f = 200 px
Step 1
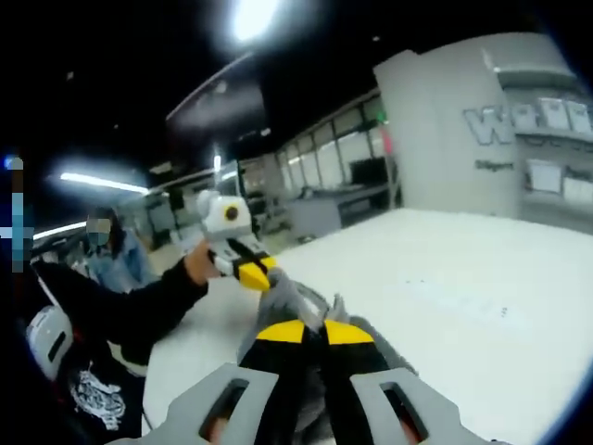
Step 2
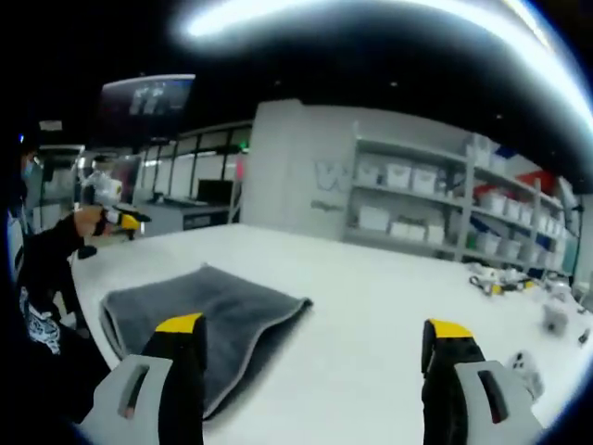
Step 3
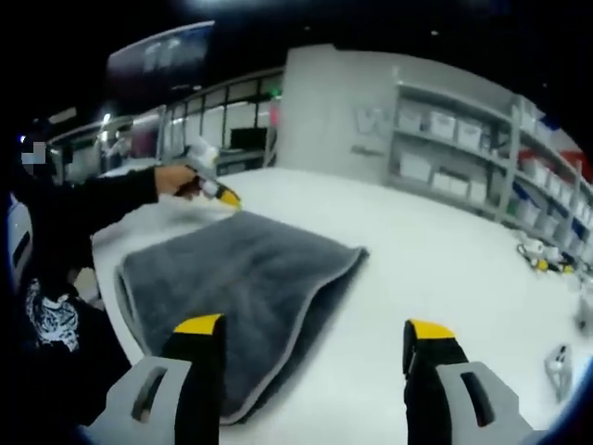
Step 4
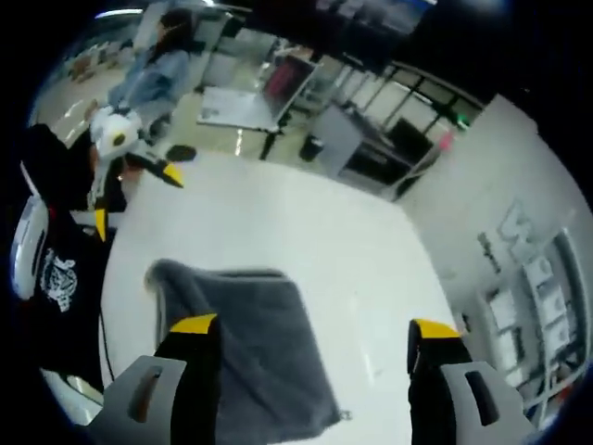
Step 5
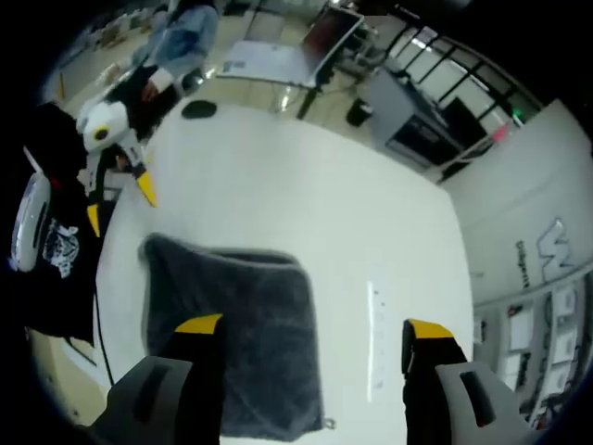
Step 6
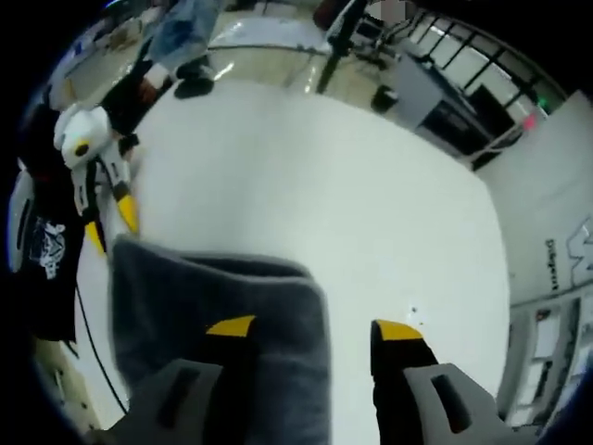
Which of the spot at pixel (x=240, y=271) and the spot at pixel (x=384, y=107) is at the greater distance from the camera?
The spot at pixel (x=384, y=107).
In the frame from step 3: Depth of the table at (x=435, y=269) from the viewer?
0.3 m.
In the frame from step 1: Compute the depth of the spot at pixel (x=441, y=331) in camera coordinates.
0.2 m.
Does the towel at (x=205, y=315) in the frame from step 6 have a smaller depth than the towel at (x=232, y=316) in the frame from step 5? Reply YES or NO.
YES.
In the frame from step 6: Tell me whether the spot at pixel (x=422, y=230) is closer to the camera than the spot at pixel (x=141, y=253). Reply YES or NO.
NO.
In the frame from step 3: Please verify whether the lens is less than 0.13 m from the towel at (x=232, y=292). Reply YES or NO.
NO.
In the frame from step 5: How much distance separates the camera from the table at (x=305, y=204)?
0.4 m.
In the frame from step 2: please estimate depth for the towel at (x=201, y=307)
0.3 m.
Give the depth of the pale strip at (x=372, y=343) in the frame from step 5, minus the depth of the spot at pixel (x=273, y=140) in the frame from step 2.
-2.5 m.
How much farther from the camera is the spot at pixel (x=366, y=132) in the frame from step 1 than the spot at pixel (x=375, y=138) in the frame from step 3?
1.0 m.
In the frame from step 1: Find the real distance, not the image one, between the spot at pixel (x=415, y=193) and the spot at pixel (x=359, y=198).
0.8 m.
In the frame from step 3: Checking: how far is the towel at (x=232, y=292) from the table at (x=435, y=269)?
0.4 m.
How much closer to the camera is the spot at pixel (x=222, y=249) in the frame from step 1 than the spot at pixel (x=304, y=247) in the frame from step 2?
0.7 m.
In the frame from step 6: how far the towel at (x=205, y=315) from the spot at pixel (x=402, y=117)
2.4 m.
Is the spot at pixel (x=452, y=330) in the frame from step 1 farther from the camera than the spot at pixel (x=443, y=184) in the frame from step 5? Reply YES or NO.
NO.
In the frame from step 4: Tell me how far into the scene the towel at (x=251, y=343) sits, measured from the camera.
0.3 m.
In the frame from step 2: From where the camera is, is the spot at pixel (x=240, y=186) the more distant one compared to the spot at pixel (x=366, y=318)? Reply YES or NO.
YES.
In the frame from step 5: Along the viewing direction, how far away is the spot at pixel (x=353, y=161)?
0.5 m.
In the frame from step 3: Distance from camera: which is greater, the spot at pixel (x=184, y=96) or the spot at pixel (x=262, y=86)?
The spot at pixel (x=184, y=96).
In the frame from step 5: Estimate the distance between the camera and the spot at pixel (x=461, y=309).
0.5 m.
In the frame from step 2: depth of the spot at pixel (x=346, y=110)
2.7 m.
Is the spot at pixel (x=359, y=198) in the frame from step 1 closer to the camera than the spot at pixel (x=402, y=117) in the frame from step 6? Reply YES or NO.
NO.
